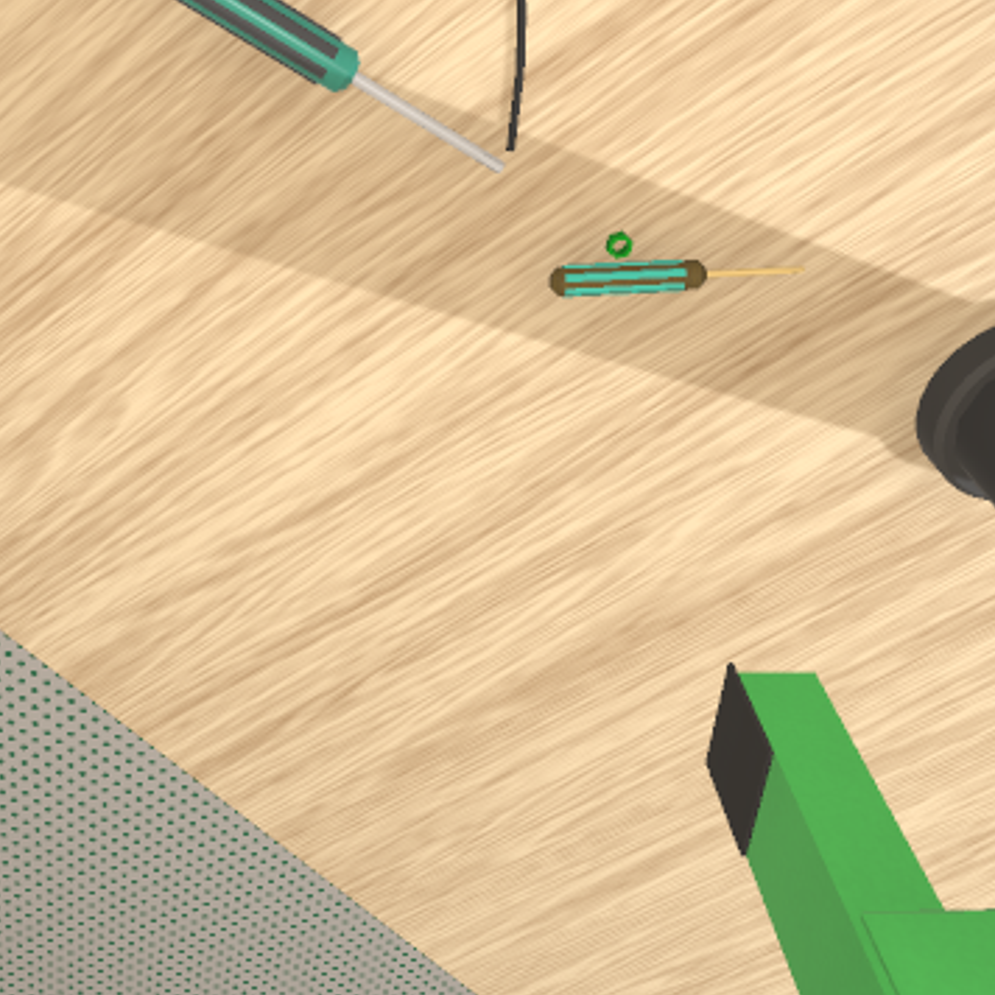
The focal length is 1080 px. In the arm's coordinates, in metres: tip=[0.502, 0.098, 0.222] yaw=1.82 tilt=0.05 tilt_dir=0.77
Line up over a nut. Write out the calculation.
Nut: at (619, 252)
Where the gripper would land: (321, 82)
Error right in the image ≈ 0.123 m
Error up in the image ≈ -0.069 m
Image right, in the arm's axes = (cos(yaw), sin(yaw)) = (cos(1.82), sin(1.82)) = (-0.247, 0.969)
Image up, in the arm's axes = (-sin(yaw), cos(yaw)) = (-0.969, -0.247)
Move = error right × image right + error up × image up = 0.123 × (-0.247, 0.969) + (-0.069) × (-0.969, -0.247) = (0.036, 0.136) m
Goal = tip + move = (0.502, 0.098) + (0.036, 0.136) = (0.538, 0.234) m
Distance to move = √(0.036² + 0.136²) = 0.141 m
Lined up before moving (within 0.02 m)? 0.141 ≥ 0.02, so no
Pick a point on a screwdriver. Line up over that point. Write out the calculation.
Screwdriver: at (289, 37)
Where the gripper would land: (321, 82)
Error right in the image ≈ -0.012 m
Error up in the image ≈ 0.021 m
Image right, in the arm's axes = (cos(yaw), sin(yaw)) = (cos(1.82), sin(1.82)) = (-0.247, 0.969)
Image up, in the arm's axes = (-sin(yaw), cos(yaw)) = (-0.969, -0.247)
Move = error right × image right + error up × image up = -0.012 × (-0.247, 0.969) + 0.021 × (-0.969, -0.247) = (-0.017, -0.017) m
Goal = tip + move = (0.502, 0.098) + (-0.017, -0.017) = (0.485, 0.081) m
Distance to move = √((-0.017)² + (-0.017)²) = 0.024 m
Lined up before moving (within 0.02 m)? 0.024 ≥ 0.02, so no
